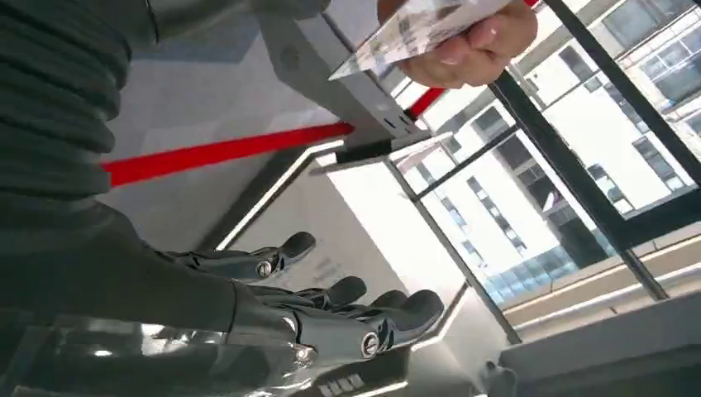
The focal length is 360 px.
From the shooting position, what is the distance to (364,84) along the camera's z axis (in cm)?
133.2

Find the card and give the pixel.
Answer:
(421, 29)
